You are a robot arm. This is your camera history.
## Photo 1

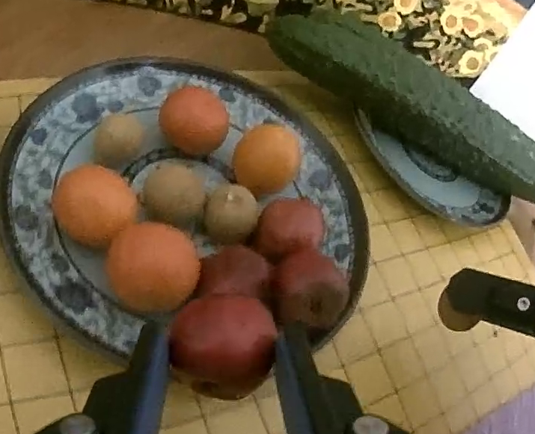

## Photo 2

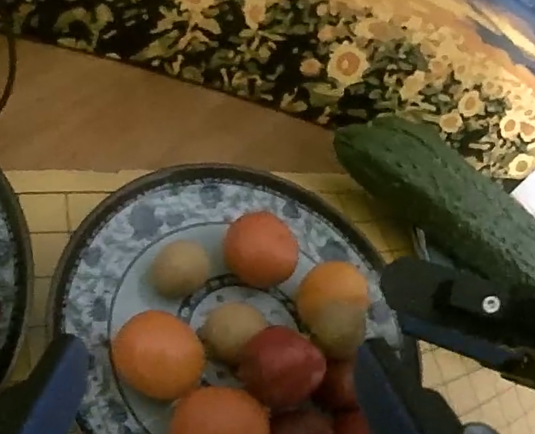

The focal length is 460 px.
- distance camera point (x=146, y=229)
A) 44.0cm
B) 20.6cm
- B
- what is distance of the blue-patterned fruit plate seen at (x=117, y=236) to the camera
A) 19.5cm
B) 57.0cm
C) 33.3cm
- A
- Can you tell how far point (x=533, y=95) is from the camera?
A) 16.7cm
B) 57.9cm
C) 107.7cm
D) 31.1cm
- D
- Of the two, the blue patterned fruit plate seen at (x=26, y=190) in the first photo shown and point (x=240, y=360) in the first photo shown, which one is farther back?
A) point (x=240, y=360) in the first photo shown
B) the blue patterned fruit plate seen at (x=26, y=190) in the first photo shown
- B
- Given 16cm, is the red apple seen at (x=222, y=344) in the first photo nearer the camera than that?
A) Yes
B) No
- A
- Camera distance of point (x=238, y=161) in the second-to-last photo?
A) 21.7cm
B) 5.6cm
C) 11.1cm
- A
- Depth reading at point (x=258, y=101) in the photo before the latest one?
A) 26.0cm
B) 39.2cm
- A
